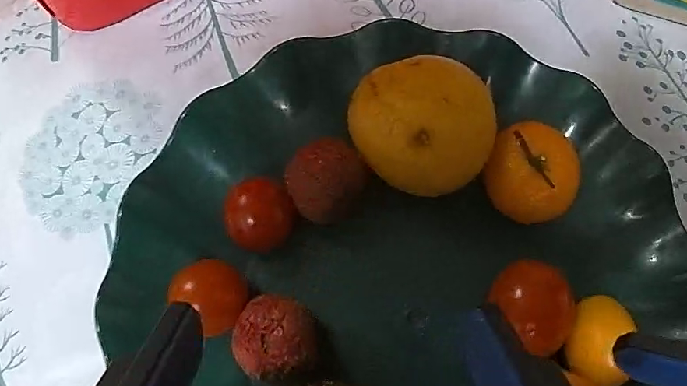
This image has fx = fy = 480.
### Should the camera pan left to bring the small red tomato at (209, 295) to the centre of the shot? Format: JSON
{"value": "yes"}

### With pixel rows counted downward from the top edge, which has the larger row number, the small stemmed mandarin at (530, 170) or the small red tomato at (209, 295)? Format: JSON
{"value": "the small red tomato"}

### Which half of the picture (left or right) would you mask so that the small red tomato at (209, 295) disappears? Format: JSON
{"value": "left"}

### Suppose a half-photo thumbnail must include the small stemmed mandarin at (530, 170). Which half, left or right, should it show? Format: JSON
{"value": "right"}

